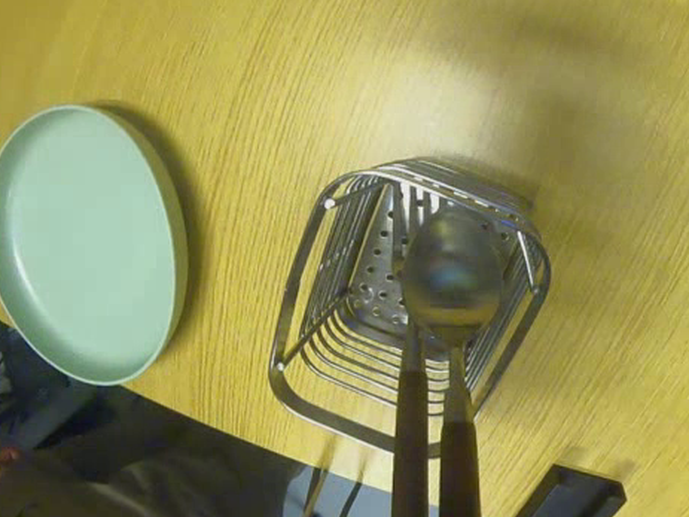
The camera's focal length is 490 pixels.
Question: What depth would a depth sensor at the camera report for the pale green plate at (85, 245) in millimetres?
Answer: 323 mm

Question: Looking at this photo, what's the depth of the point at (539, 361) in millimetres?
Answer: 260 mm

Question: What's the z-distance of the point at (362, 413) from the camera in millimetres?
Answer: 301 mm

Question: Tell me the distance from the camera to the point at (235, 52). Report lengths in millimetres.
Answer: 259 mm

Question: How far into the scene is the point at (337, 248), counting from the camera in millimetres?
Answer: 230 mm

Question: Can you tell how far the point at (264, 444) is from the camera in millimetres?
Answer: 342 mm

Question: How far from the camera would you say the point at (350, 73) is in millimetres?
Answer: 244 mm

